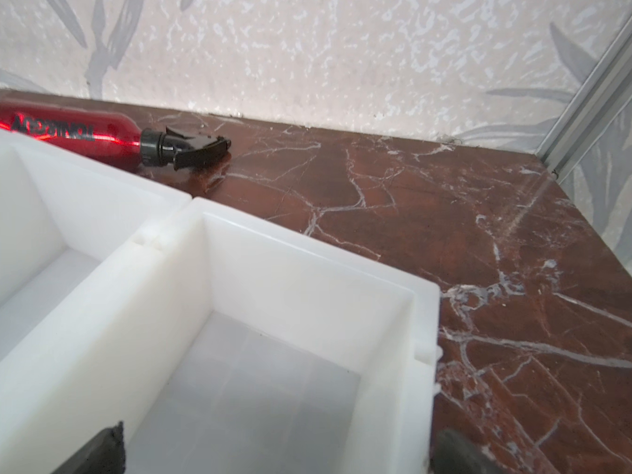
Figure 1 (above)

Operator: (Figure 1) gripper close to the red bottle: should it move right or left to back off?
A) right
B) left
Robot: A)
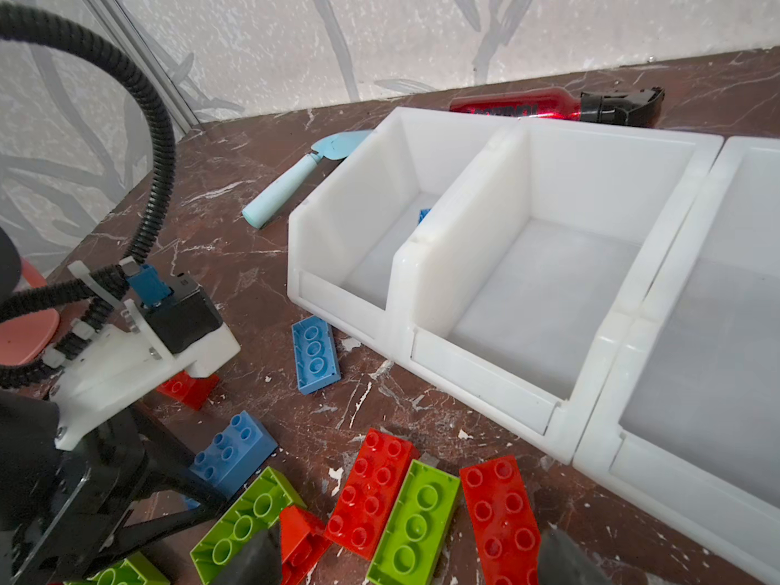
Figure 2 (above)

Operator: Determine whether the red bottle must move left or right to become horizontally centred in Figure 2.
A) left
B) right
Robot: A)
